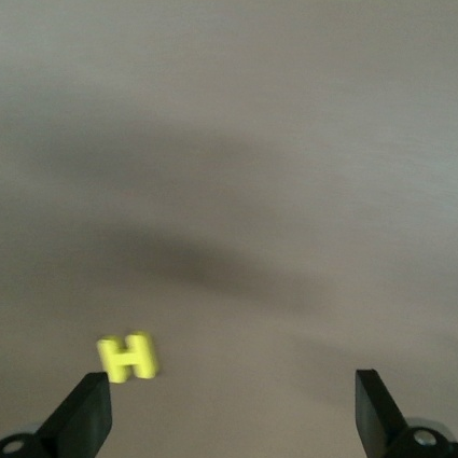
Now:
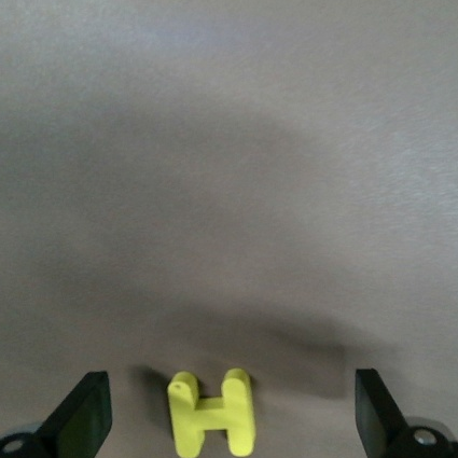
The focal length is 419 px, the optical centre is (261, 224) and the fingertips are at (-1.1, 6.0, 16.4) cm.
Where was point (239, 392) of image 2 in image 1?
[142, 343]
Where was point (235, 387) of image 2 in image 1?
[140, 340]
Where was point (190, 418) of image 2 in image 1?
[114, 359]
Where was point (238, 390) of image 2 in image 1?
[142, 342]
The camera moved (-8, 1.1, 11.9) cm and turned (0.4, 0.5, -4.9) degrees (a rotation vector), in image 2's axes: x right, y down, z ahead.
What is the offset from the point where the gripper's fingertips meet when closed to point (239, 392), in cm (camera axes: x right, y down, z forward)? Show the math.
Match in image 1: (142, 343)
Lens distortion: small
With the camera's turn undone = (142, 343) rotated by (-0.4, -0.5, 4.9) degrees = (128, 336)
Parallax in x = 128 - 239 = -111 px
Pixels from centre = 128 - 261 = -133 px
Depth = (focal length * move right - pixels from centre * move ahead) / parallax = (419 * (-8) - (-133) * 11.9) / (-111) = (-3352 - (-1582.7)) / (-111) = -1769.3 / (-111) = 15.9 cm
Right of the camera = (x - centre x) * depth / focal length = (239 - 261) * 15.9 / 419 = -0.8 cm
Down from the camera = (y - centre y) * depth / focal length = (392 - 224) * 15.9 / 419 = 6.4 cm
Offset = (right, down, depth) - fingertips = (-0.8, 6.4, 15.9) - (-1.1, 6.0, 16.4) = (0.3, 0.4, -0.5) cm
Would closing now pinch that exact spot? yes
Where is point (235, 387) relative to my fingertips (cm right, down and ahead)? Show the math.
Match in image 1: (140, 340)
Lens distortion: small
With the camera's turn undone = (140, 340) rotated by (-0.4, -0.5, 4.9) degrees = (126, 332)
Parallax in x = 126 - 235 = -109 px
Pixels from centre = 126 - 261 = -135 px
Depth = (focal length * move right - pixels from centre * move ahead) / parallax = (419 * (-8) - (-135) * 11.9) / (-109) = (-3352 - (-1606.5)) / (-109) = -1745.5 / (-109) = 16.0 cm
Right of the camera = (x - centre x) * depth / focal length = (235 - 261) * 16.0 / 419 = -1.0 cm
Down from the camera = (y - centre y) * depth / focal length = (387 - 224) * 16.0 / 419 = 6.2 cm
Offset = (right, down, depth) - fingertips = (-1.0, 6.2, 16.0) - (-1.1, 6.0, 16.4) = (0.1, 0.2, -0.4) cm
Would closing now pinch that exact spot? yes
